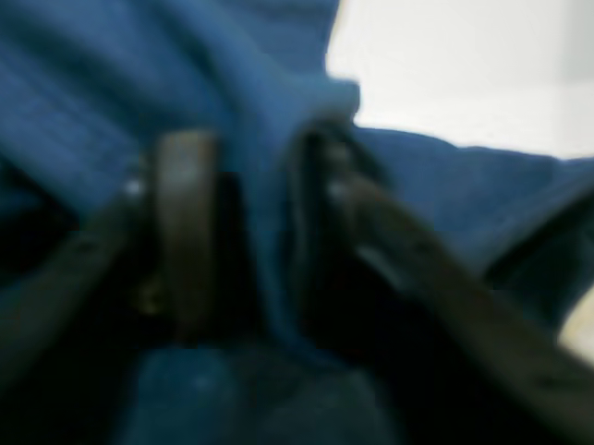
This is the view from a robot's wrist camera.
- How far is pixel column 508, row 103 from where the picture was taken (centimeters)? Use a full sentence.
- The camera sees pixel column 508, row 103 at a depth of 19.1 centimeters.
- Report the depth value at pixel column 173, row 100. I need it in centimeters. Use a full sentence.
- The camera is separated from pixel column 173, row 100 by 12.3 centimeters.
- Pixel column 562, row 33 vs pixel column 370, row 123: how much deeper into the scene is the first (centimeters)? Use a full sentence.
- The camera's distance to pixel column 562, row 33 is greater than its distance to pixel column 370, row 123 by 3.8 centimeters.
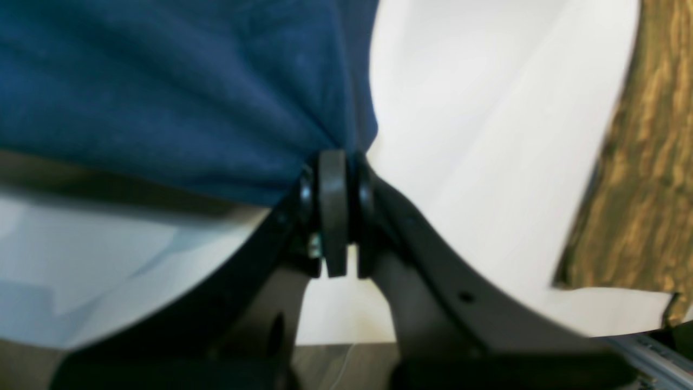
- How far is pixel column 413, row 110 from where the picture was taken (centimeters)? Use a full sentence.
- The camera sees pixel column 413, row 110 at a depth of 17.7 centimeters.
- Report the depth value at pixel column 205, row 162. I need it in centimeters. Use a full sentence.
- The camera is separated from pixel column 205, row 162 by 12.2 centimeters.
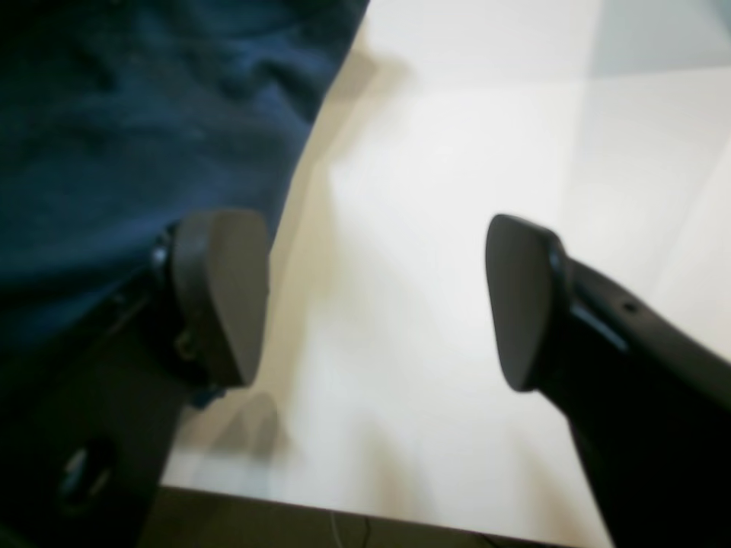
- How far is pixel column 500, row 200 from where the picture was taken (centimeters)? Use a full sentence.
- The camera sees pixel column 500, row 200 at a depth of 23.9 centimeters.
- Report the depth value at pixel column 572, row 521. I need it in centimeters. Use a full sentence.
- The camera is separated from pixel column 572, row 521 by 23.0 centimeters.
